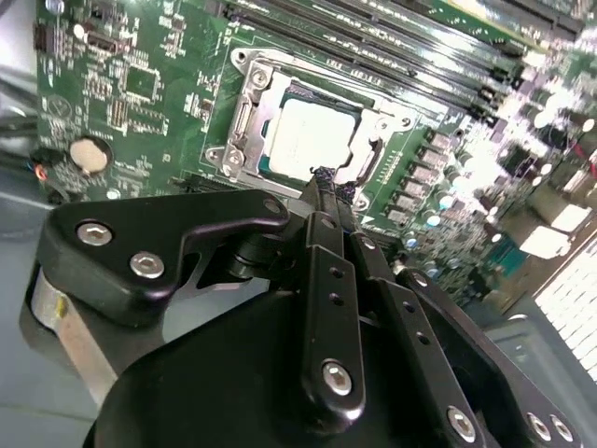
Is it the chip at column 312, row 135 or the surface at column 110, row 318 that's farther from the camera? The chip at column 312, row 135
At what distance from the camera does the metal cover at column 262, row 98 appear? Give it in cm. 18.9 centimetres
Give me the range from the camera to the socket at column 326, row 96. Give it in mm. 191 millimetres
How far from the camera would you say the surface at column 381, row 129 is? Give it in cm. 19.9 centimetres
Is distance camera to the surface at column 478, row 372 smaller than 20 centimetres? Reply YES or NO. YES
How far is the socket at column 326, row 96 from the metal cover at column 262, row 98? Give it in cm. 3.3 centimetres
